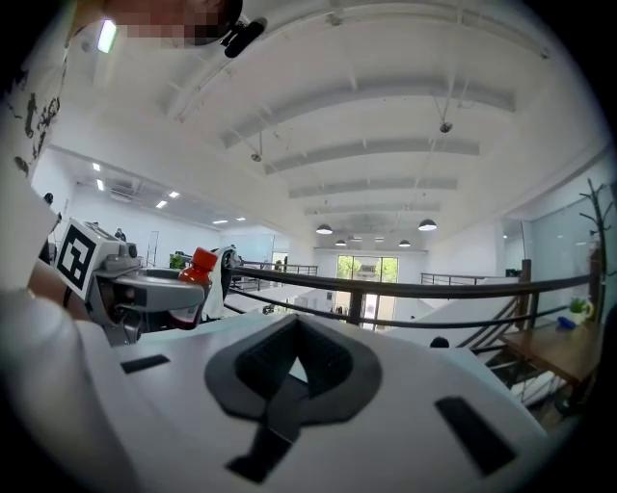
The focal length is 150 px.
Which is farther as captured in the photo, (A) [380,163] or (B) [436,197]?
(B) [436,197]

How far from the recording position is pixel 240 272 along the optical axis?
3.809 ft

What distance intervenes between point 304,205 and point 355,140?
3601mm

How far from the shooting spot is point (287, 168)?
12.662ft

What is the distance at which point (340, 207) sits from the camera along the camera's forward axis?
5.829 meters

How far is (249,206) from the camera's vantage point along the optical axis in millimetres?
4297

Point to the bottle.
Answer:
(198,270)

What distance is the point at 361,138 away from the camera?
276.8cm

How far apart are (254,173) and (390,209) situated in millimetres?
5041

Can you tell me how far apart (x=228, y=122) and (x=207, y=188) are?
1628 mm

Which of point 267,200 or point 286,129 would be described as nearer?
point 286,129

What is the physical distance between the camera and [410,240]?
220.14 inches

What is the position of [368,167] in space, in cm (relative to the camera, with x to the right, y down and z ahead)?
(182.8, -223.2, 364.3)

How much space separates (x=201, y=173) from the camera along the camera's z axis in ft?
9.529

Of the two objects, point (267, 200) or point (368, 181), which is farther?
point (267, 200)

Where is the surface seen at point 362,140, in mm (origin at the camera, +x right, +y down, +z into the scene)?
(1343, -2460, 2827)

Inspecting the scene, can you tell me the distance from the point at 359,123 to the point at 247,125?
7.703 feet

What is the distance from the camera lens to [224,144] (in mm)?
2920
